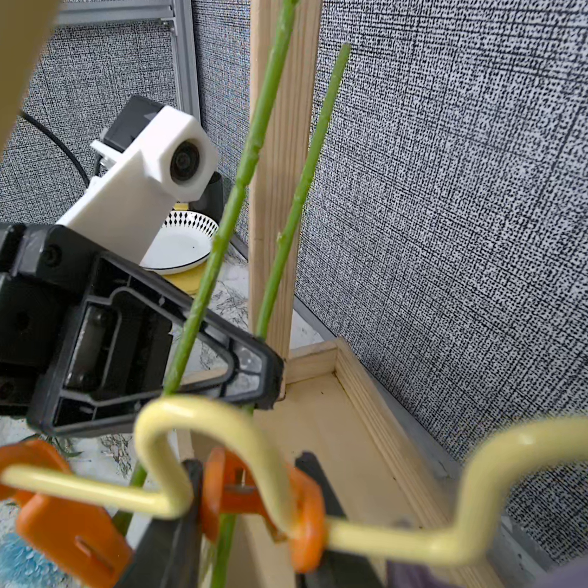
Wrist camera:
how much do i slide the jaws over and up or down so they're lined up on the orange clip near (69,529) Adjust 2.2 inches left and 1.0 inches down.
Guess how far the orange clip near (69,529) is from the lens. Somewhere near 4.4 inches.
